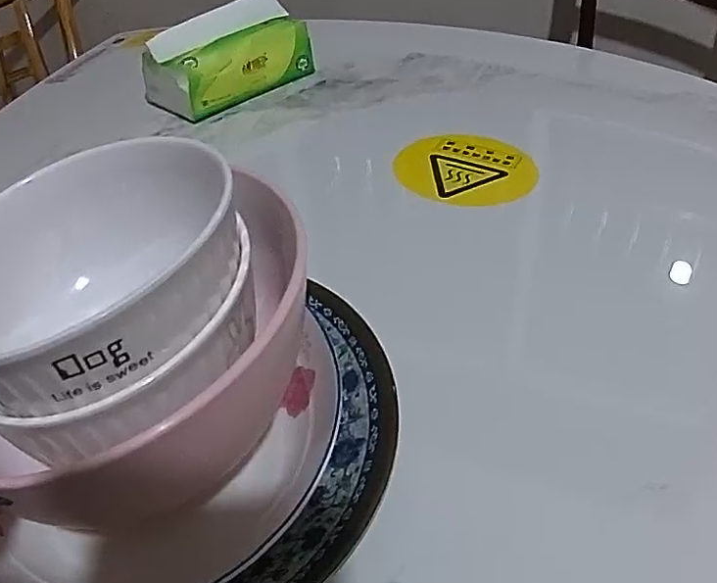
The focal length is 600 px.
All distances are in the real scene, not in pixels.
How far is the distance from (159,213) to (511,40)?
533mm

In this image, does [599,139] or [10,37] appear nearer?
[599,139]

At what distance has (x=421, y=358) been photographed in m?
0.280

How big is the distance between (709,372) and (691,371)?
0.038ft

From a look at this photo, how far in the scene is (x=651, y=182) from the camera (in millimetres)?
393

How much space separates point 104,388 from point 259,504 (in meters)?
0.072

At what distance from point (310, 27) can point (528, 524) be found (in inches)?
25.18

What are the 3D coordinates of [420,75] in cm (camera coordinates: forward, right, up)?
(54.1, 6.0, 20.5)

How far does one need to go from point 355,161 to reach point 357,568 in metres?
0.292

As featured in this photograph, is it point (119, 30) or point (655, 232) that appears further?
point (119, 30)

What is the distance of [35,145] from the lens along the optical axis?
539 millimetres

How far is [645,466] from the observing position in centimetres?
22.8

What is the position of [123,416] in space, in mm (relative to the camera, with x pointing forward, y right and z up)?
(150, -63, -32)

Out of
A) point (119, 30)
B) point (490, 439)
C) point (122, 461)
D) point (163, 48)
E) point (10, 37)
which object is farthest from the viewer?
point (119, 30)

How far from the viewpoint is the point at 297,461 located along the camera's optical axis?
20.6cm

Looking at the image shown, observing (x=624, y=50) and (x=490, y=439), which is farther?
(x=624, y=50)

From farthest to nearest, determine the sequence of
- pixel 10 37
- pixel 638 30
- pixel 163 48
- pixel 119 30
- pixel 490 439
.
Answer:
pixel 119 30 > pixel 10 37 > pixel 638 30 > pixel 163 48 > pixel 490 439

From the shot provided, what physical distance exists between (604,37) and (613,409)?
1073 millimetres

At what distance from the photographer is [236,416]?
6.10 inches

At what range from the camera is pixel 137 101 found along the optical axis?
1.881 ft

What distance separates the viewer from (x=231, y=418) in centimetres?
15.3

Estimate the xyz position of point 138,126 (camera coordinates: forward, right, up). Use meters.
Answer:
(0.521, -0.197, 0.161)

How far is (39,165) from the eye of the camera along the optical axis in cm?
50.0
